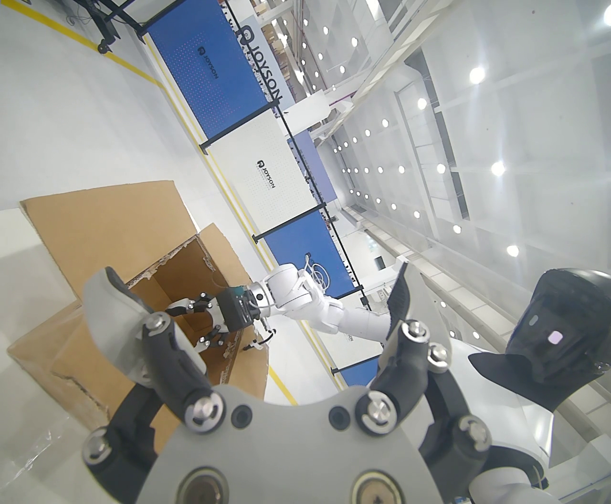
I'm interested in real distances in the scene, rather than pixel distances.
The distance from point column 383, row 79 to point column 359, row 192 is 3.47 m.
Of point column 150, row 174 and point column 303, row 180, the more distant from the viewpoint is point column 303, row 180.
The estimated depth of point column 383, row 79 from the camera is 5.86 m.
